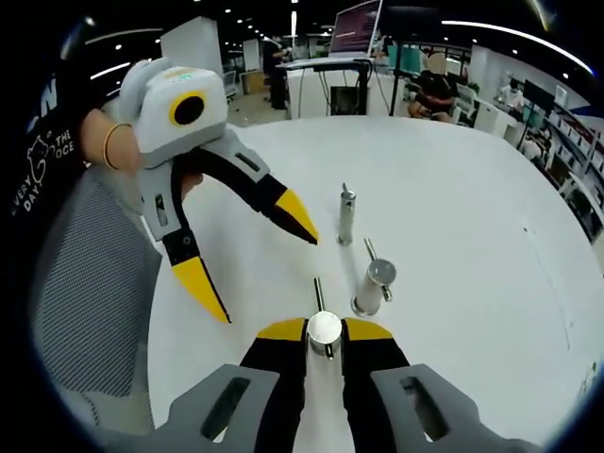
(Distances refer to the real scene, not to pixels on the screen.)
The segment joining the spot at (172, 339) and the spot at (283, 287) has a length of 13.6 centimeters.
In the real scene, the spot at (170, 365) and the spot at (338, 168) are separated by 35.3 centimeters, point to point.
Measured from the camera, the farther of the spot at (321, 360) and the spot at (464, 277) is the spot at (464, 277).
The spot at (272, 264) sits 20.4 centimeters from the camera.
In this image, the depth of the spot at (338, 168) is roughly 31.5 centimeters.
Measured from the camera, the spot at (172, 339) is 14.4 centimeters away.
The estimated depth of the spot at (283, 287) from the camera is 18.7 centimeters.
